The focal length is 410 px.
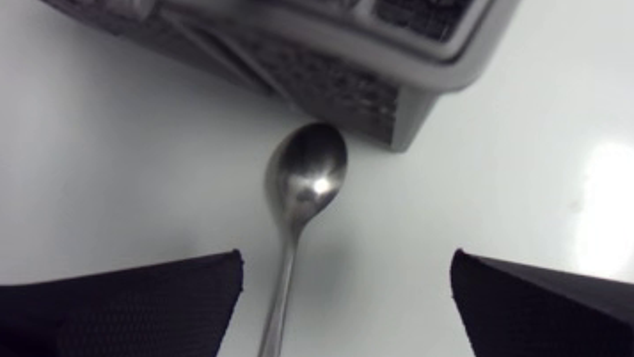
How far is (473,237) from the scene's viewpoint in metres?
0.16

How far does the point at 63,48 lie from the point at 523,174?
10.06 inches

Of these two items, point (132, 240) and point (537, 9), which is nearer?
point (537, 9)

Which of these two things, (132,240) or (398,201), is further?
(132,240)

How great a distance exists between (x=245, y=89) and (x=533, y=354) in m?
0.15

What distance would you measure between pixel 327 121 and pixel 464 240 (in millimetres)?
75

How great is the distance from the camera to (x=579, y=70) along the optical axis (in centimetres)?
14.9

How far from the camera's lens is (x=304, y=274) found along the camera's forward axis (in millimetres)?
168

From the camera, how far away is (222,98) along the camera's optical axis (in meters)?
0.18

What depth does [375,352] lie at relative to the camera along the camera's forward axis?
161mm

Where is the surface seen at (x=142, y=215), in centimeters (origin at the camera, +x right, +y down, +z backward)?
(-8.5, 1.9, -18.3)

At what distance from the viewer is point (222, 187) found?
0.577 feet

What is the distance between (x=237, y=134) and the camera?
17.6cm

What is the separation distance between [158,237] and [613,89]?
224mm

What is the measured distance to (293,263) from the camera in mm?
168

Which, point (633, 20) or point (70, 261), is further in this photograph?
point (70, 261)

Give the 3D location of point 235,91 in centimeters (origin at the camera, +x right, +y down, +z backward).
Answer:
(-3.7, -3.9, -17.7)
